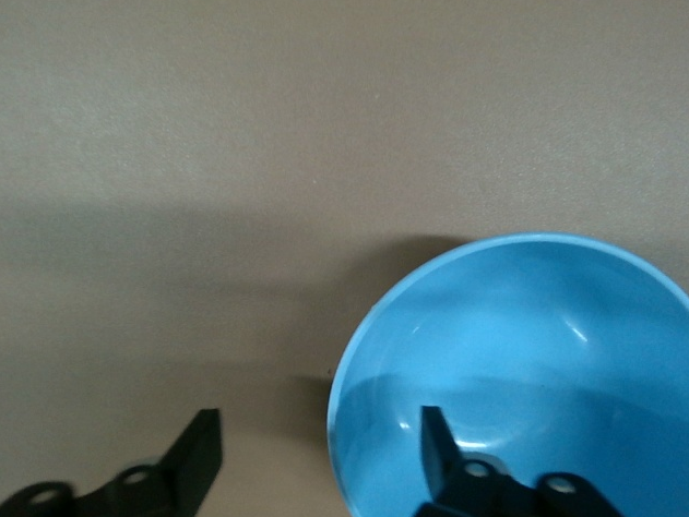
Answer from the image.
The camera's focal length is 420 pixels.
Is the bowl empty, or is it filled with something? The bowl looks empty.
What's the depth of the blue bowl @ 520,358 in this frame, in cm? Digits only. 18.4
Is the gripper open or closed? The gripper is open, with its two fingers apart.
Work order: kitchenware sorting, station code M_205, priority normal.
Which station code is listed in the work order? M_205
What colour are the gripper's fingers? Black
